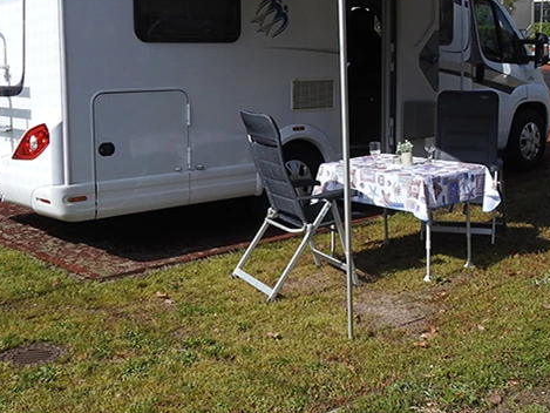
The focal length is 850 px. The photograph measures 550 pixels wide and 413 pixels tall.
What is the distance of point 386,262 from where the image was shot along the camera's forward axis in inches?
248

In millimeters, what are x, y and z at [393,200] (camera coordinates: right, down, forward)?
(809, -47, 5805)

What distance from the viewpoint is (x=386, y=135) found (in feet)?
26.4

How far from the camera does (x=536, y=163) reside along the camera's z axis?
10.0 meters

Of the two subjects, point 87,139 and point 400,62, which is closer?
point 87,139

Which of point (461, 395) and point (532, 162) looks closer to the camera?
point (461, 395)

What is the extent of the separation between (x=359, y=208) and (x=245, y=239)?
1.52 metres

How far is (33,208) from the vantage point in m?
6.25

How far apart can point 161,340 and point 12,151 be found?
2.32 meters

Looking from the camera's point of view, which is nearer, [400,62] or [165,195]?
[165,195]

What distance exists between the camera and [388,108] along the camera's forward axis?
8.05m

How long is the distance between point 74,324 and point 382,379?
6.26 feet

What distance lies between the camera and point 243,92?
6.89 metres

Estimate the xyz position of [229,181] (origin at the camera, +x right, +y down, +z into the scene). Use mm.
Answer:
(-363, -207, 6868)

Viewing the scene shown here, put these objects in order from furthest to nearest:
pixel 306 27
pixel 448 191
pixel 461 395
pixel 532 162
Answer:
pixel 532 162 → pixel 306 27 → pixel 448 191 → pixel 461 395

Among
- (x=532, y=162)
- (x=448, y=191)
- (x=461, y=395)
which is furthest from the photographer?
(x=532, y=162)

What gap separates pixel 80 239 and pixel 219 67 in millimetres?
1835

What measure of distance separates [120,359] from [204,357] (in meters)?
0.44

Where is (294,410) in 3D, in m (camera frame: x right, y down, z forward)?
(0.09, 0.90, 3.89)

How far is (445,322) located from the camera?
5.01 metres

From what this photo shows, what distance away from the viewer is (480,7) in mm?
8936

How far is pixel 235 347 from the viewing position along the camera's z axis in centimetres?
466

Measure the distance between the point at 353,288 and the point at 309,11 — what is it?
9.17ft
